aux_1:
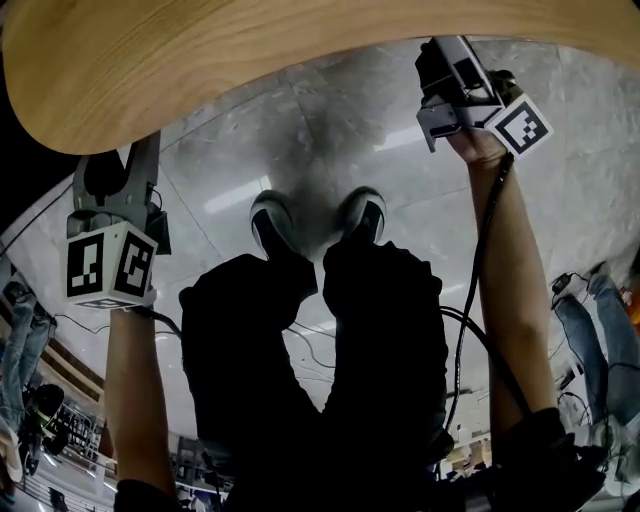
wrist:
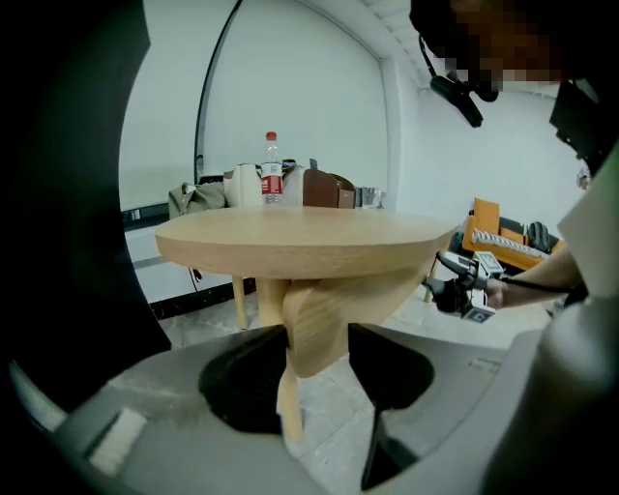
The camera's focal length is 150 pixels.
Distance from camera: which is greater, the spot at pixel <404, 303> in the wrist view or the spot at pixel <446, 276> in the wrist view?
the spot at pixel <446, 276> in the wrist view
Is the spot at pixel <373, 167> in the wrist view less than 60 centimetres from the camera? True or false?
false
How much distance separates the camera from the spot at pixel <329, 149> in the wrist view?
99 centimetres
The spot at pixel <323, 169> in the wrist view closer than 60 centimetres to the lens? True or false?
false
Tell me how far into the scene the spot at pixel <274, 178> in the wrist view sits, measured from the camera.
37 centimetres
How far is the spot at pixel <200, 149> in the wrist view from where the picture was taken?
56 centimetres
